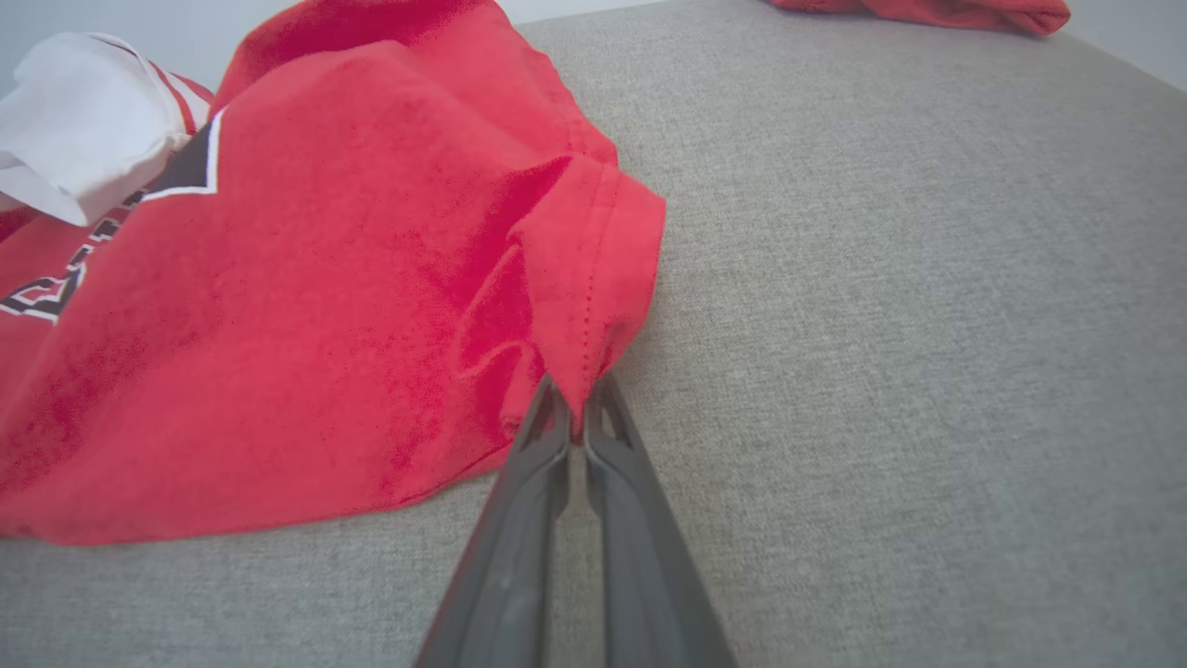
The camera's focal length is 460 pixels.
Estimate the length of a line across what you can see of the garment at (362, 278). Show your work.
True size ≈ 24.1 cm
Edges: (129, 540), (551, 67)
Apparent size = √((551 - 129)² + (540 - 67)²) = 634 px
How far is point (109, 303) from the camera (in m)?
0.132
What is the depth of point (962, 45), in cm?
22.7
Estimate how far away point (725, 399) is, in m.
0.121
